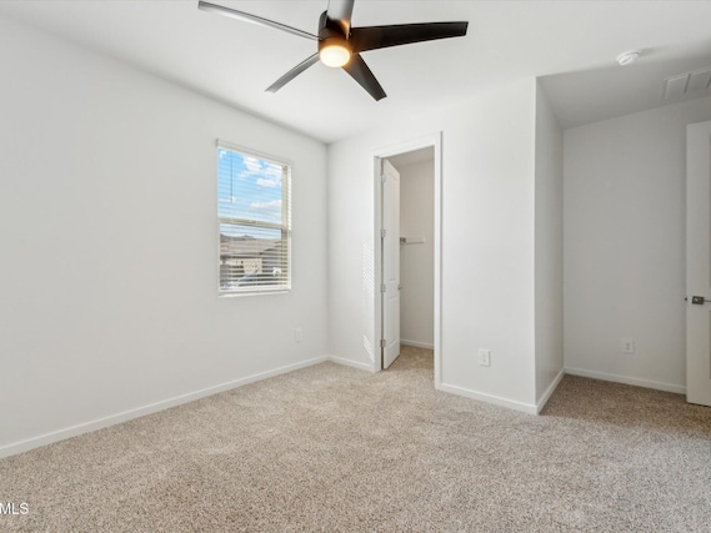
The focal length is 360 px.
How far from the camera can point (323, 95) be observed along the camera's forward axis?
3009mm

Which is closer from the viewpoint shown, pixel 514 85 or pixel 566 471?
pixel 566 471

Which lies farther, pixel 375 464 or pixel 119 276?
pixel 119 276

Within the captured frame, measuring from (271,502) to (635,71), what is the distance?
369 centimetres

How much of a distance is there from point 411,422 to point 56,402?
7.79ft

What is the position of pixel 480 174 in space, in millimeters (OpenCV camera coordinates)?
(1042, -778, 3062)

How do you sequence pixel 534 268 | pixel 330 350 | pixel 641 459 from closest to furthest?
pixel 641 459
pixel 534 268
pixel 330 350

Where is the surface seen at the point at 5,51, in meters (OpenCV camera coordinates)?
(-2.08, -1.28, 2.02)

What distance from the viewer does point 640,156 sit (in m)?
3.46

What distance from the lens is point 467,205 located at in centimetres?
314

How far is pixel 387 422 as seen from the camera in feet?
8.51

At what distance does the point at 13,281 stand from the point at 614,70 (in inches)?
168

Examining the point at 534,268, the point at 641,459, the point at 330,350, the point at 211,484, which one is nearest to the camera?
the point at 211,484

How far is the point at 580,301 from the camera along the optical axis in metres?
3.79

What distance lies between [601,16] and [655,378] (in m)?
3.09

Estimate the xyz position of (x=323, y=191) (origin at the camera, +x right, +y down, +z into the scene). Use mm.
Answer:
(-394, -882, 4185)

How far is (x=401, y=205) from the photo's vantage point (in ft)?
17.3

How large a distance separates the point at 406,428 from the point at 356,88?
103 inches

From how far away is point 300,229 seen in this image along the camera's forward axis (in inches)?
154

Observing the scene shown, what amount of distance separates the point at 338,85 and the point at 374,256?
1695mm

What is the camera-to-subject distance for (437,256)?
130 inches

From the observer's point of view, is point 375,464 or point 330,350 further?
point 330,350

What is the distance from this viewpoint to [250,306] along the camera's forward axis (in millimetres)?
3421
